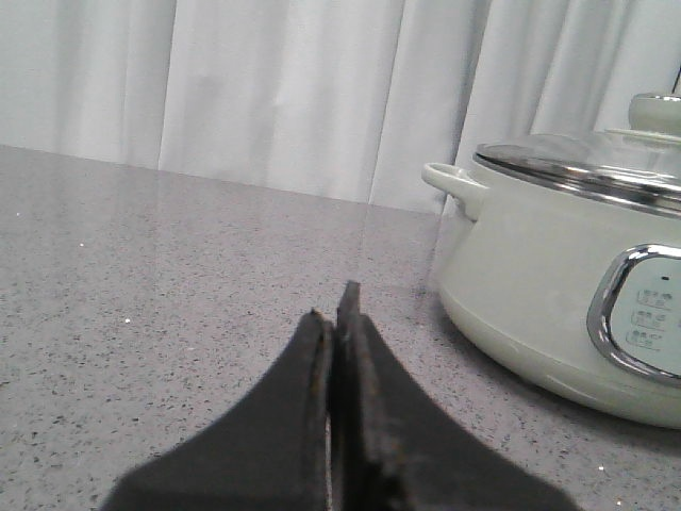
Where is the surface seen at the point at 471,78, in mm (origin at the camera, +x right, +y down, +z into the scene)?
(187, -220, 752)

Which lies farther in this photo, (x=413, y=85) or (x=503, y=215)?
(x=413, y=85)

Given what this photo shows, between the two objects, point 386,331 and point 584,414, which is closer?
point 584,414

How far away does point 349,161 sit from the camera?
2.571 ft

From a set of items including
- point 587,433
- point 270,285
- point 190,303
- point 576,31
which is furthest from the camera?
point 576,31

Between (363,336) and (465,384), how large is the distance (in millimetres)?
247

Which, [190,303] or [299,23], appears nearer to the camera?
[190,303]

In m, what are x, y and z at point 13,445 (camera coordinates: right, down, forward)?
(-0.141, 0.092, 0.225)

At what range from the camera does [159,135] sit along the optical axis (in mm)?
768

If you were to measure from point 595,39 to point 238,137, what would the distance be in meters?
0.523

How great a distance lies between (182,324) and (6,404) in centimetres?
11.4

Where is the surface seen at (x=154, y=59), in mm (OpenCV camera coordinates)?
(-260, -241, 732)

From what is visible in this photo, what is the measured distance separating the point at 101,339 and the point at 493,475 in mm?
306

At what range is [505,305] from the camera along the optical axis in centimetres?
32.5

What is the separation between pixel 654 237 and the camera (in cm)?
27.5

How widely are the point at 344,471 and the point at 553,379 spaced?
10.31 inches

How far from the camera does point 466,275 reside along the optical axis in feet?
1.171

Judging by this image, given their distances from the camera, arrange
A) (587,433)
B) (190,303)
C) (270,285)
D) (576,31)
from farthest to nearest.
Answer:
(576,31), (270,285), (190,303), (587,433)

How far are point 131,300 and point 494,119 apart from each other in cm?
57.7

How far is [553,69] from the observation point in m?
0.739

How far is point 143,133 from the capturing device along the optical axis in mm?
767

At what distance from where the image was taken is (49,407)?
25.2 centimetres

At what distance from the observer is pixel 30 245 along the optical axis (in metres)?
0.439
